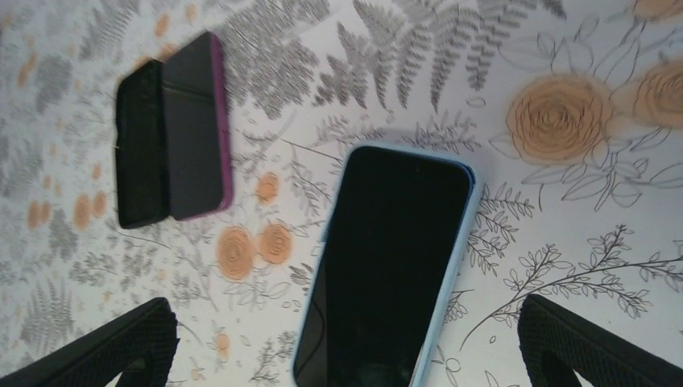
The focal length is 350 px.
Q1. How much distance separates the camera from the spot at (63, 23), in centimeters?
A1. 46.5 cm

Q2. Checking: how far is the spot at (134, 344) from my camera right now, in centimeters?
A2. 7.8 cm

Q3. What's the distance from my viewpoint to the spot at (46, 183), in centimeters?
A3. 45.1 cm

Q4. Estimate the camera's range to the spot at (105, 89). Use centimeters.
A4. 38.3 cm

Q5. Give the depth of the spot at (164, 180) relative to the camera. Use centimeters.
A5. 29.5 cm

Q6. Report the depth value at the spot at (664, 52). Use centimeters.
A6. 13.4 cm

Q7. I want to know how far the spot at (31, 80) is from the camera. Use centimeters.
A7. 51.3 cm

